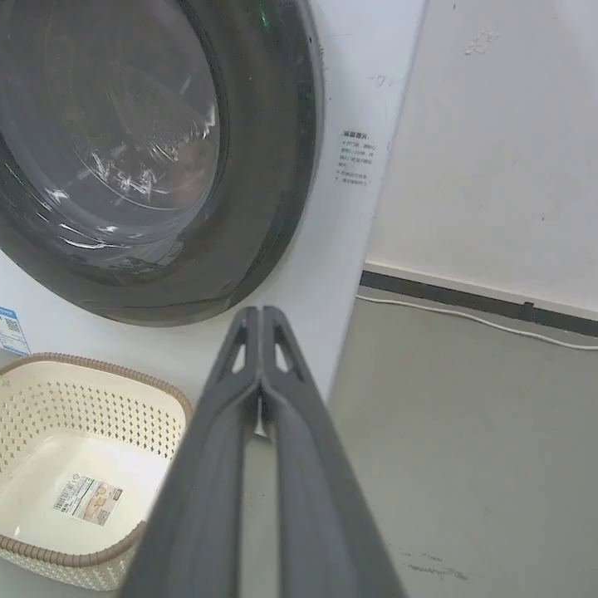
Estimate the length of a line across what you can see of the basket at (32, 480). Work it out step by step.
Physical span: about 25.5 cm
Endpoints: (2, 555), (82, 358)
Span in pixels = sqrt((82 - 2)^2 + (555 - 358)^2) = 213 px
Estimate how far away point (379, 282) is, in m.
1.019
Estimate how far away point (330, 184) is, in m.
0.381
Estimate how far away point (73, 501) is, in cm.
56.0
